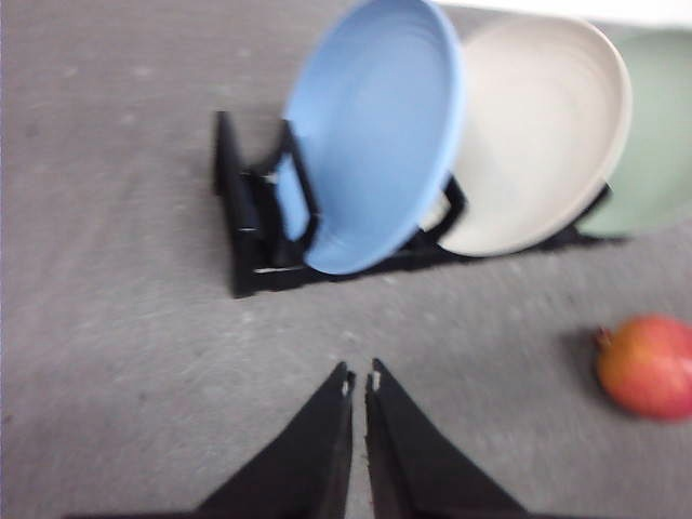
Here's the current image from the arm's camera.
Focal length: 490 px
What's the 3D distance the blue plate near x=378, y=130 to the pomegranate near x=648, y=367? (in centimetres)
About 26.2 cm
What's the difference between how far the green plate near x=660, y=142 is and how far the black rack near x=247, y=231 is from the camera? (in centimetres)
About 14.5 cm
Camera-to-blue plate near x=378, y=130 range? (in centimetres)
About 36.9 cm
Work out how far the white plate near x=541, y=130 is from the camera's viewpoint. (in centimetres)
About 40.4 cm
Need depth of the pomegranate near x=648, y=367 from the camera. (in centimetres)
About 35.7 cm
